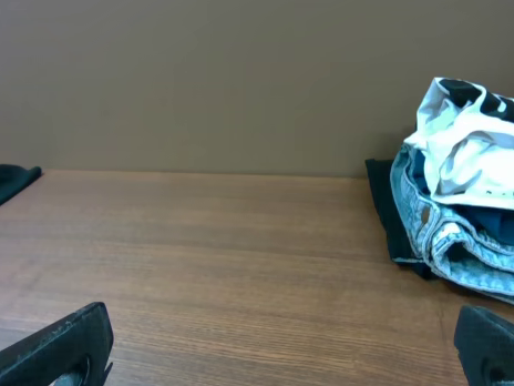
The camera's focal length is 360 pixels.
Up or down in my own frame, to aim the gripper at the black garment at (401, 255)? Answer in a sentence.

In the gripper's own frame, the vertical direction toward the black garment at (401, 255) is down.

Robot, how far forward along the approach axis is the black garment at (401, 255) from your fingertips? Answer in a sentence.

In the gripper's forward direction, the gap from the tips to the black garment at (401, 255) measures 264 millimetres.

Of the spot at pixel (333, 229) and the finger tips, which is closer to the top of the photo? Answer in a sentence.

The spot at pixel (333, 229) is nearer the top of the photo than the finger tips.

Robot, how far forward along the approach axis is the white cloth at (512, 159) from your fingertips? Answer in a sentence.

In the gripper's forward direction, the gap from the tips to the white cloth at (512, 159) measures 258 millimetres.

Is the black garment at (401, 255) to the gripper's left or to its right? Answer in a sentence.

Compared with the jaws, the black garment at (401, 255) is off to the right.

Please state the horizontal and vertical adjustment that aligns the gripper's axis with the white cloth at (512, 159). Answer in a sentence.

To center the white cloth at (512, 159) on the tool axis, the gripper moves 213 millimetres to the right and 45 millimetres down.

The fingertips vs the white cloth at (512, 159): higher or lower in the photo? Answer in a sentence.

In the photo, the fingertips appear lower than the white cloth at (512, 159).

